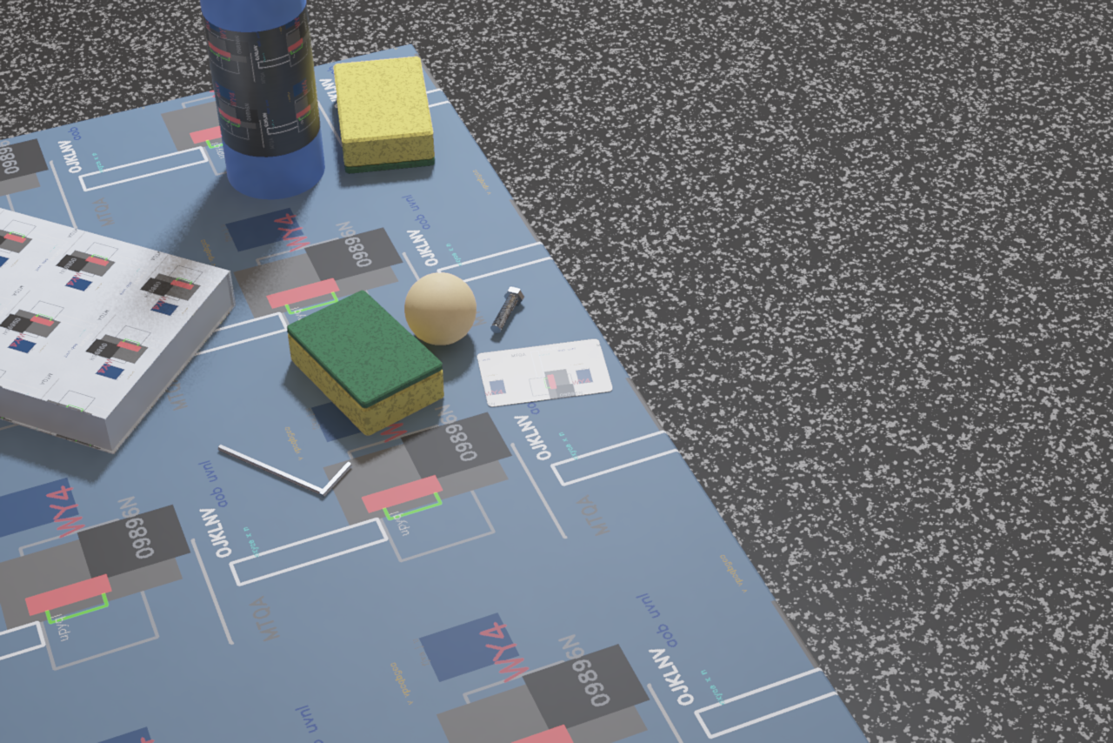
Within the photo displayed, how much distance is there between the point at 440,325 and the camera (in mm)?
1318

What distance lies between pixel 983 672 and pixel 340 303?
2.978ft

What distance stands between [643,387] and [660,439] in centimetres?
97.2

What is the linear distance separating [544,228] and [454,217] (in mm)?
1019

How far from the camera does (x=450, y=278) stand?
1.328 m

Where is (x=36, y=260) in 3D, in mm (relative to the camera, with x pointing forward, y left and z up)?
(1371, 370, 79)

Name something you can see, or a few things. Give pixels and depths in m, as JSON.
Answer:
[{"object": "sponge", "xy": [383, 115], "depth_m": 1.499}, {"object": "card", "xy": [543, 372], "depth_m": 1.327}]

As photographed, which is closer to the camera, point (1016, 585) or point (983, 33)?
point (1016, 585)

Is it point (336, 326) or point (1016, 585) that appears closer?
point (336, 326)

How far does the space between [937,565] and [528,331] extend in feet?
2.750

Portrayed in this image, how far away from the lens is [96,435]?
127.0cm

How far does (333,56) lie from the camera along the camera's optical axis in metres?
2.766

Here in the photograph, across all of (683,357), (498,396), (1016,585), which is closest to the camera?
(498,396)

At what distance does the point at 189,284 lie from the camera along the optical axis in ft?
4.429

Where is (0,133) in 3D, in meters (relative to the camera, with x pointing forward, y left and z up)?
(2.635, 0.760, 0.325)

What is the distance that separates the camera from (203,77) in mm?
2729

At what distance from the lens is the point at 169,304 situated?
133.5 cm

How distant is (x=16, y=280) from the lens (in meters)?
1.355
